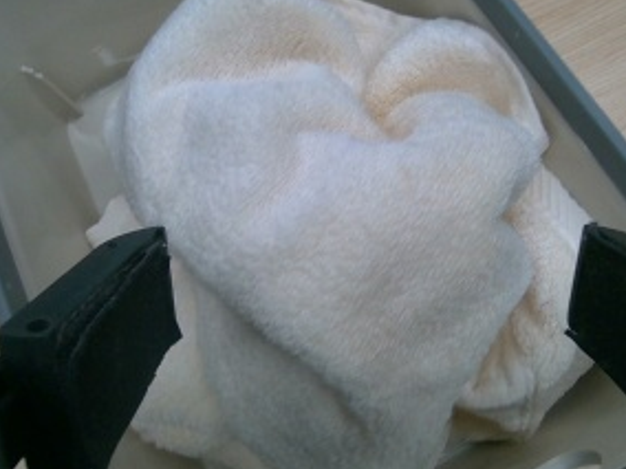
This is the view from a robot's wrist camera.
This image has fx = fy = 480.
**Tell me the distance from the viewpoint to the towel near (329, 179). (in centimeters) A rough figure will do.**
12 cm.

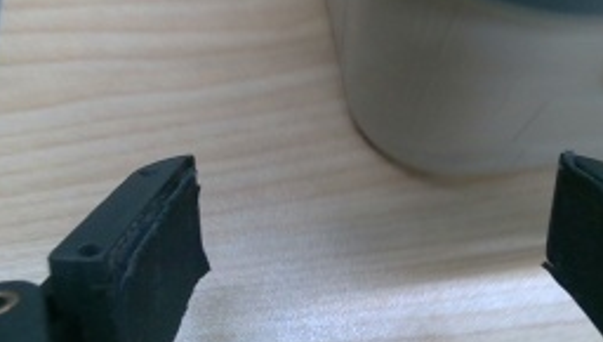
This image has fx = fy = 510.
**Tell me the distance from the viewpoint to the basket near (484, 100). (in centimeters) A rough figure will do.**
12 cm.

